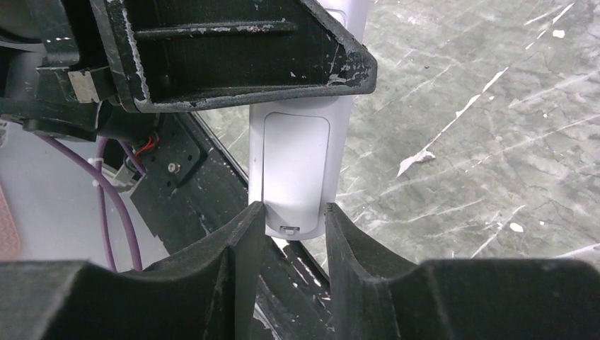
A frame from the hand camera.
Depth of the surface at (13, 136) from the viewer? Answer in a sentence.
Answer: The range from the camera to the surface at (13, 136) is 50.2 cm.
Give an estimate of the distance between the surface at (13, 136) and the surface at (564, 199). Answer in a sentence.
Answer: The surface at (13, 136) and the surface at (564, 199) sit about 72.6 cm from each other.
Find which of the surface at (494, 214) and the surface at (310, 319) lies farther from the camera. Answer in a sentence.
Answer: In this photo, of the surface at (494, 214) and the surface at (310, 319), the more distant one is the surface at (310, 319).
